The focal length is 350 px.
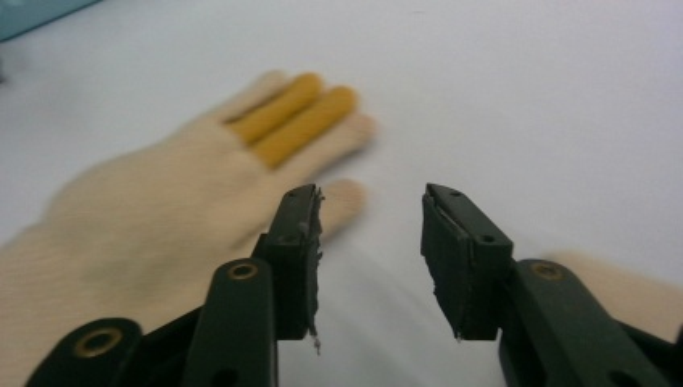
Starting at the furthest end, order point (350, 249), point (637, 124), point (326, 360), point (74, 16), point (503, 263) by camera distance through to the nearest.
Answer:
1. point (74, 16)
2. point (637, 124)
3. point (350, 249)
4. point (326, 360)
5. point (503, 263)

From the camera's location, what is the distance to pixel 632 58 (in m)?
0.213

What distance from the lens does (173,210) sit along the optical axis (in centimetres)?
15.9

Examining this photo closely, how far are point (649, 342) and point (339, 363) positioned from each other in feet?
0.338

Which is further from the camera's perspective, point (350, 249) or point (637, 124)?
point (637, 124)

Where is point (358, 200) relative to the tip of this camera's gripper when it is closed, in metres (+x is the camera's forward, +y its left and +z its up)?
(0.054, 0.001, 0.003)

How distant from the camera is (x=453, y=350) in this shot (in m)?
0.136

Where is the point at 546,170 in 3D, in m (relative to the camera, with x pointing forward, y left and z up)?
(0.177, -0.105, 0.012)

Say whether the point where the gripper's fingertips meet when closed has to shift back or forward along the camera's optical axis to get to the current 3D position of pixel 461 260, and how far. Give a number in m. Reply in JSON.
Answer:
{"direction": "back", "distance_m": 0.037}

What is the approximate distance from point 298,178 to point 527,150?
0.120 metres

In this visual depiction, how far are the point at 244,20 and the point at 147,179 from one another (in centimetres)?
13.9

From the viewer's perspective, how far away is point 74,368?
48 millimetres

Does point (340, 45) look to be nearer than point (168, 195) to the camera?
No

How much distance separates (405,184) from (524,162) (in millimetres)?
64

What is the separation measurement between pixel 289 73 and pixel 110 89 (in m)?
0.111

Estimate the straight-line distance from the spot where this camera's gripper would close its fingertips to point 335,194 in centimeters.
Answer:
5.6

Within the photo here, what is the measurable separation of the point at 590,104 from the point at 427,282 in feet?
0.475

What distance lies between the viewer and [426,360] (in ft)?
0.443

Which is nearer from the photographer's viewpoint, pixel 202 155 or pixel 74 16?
pixel 202 155

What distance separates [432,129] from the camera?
0.192m

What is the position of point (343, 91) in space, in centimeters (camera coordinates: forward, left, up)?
(19.0, -0.2, 5.5)

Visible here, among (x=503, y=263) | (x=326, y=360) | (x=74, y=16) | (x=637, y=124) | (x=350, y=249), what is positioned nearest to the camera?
(x=503, y=263)

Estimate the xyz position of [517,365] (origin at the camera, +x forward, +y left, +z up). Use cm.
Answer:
(6.4, -3.3, -3.2)

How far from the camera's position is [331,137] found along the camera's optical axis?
0.600 feet

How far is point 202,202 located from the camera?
163 millimetres

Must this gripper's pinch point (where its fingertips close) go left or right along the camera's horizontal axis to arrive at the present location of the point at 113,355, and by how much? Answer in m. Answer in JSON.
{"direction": "left", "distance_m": 0.042}

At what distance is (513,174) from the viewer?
0.176 m
